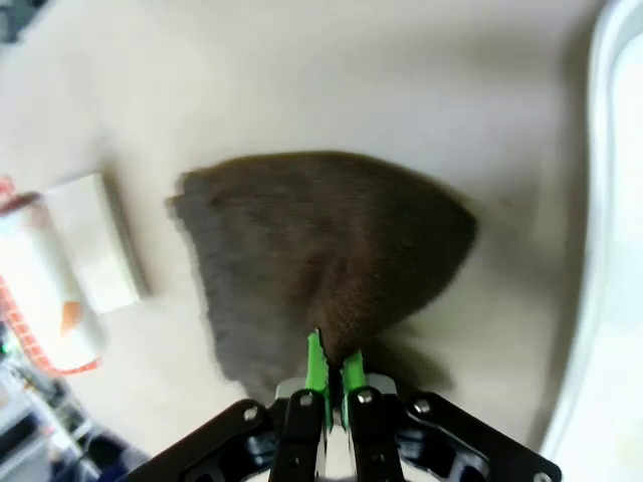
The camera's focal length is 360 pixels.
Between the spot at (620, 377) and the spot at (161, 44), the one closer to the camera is the spot at (620, 377).
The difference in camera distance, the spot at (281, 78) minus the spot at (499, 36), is 4.4 cm.
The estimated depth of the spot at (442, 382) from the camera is 18.1 cm.
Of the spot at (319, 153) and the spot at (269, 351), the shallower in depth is the spot at (319, 153).
